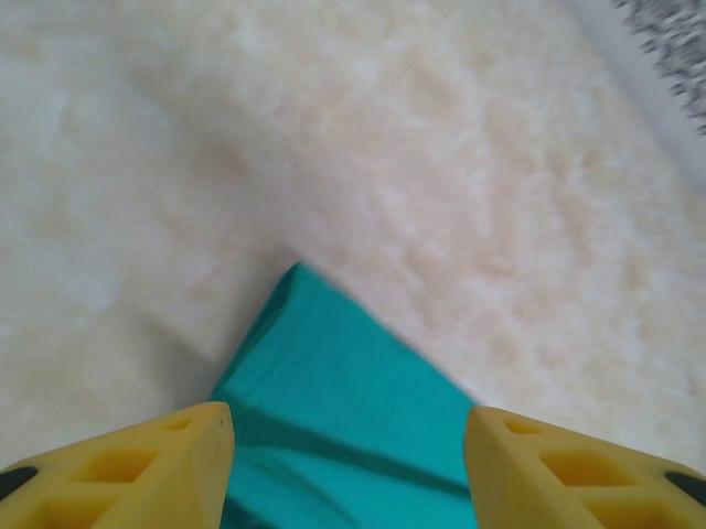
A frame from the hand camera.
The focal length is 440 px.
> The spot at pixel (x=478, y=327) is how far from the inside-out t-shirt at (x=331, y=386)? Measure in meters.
0.119 m
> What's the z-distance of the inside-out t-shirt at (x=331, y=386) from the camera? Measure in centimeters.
21.8 cm
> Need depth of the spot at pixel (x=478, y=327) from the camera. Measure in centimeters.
28.8 cm
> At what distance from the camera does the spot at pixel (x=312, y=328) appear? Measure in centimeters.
22.0 cm
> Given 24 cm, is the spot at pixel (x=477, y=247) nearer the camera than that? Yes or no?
no
